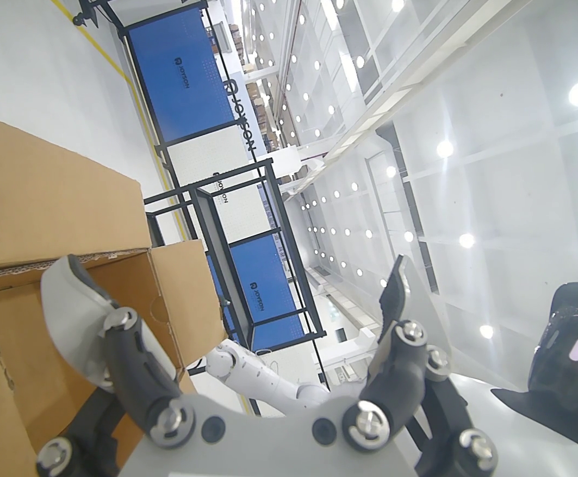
Query: Estimate the distance from the camera to the surface at x=323, y=253. [meters] Return JSON.
Result: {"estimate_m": 7.42}
Query: Quick one: depth of the surface at x=344, y=317? [meters] Return JSON.
Result: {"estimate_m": 6.86}
Query: What is the depth value of the surface at x=194, y=200? [meters] Return JSON.
Result: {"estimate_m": 1.05}
Query: Say the depth of the surface at x=468, y=230. [meters] Return JSON.
Result: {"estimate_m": 4.82}
Query: need distance the surface at x=323, y=253 to the surface at x=69, y=94
[meters] Return JSON.
Result: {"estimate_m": 6.47}
Query: What depth does the camera see the surface at x=543, y=84 at? [meters] Return JSON.
Result: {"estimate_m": 3.72}
